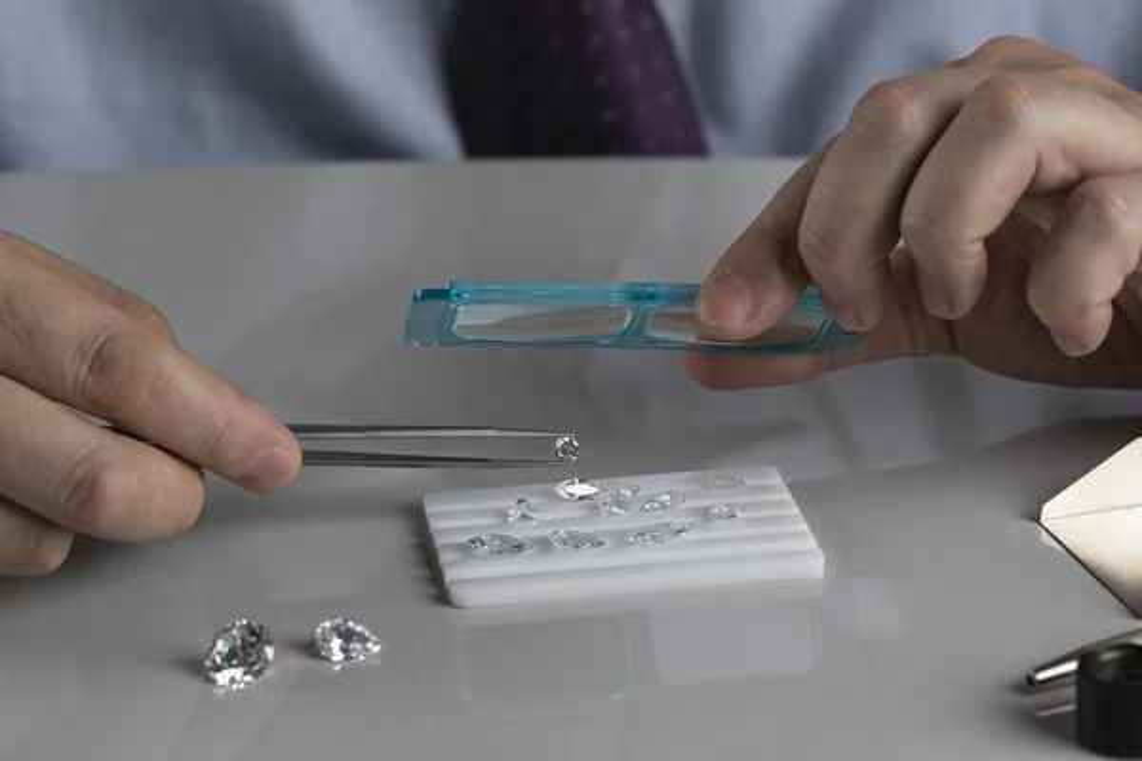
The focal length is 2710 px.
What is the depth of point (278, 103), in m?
0.90
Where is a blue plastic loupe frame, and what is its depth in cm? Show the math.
Position in the image: (602, 318)
Edge pixels: (412, 311), (857, 333)
Size in pixels = sqrt((857 - 412)**2 + (333 - 311)**2) = 446 px
True size ~ 10.1 cm
Distance from the camera = focal length * true size / size in pixels = 2710 * 10.1 / 446 = 61.4 cm
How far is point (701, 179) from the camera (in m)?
0.81
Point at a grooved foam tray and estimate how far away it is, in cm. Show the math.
Position in the image: (623, 554)
Edge pixels: (433, 550), (809, 531)
Size in pixels = sqrt((809 - 433)**2 + (550 - 531)**2) = 376 px
True size ~ 7.9 cm
Distance from the camera = focal length * true size / size in pixels = 2710 * 7.9 / 376 = 56.9 cm
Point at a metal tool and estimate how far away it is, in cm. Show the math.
Position in the image: (417, 432)
Edge pixels: (105, 425), (577, 451)
Size in pixels = sqrt((577 - 105)**2 + (451 - 425)**2) = 473 px
True size ~ 10.5 cm
Distance from the camera = focal length * true size / size in pixels = 2710 * 10.5 / 473 = 60.2 cm
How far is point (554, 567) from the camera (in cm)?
56.1
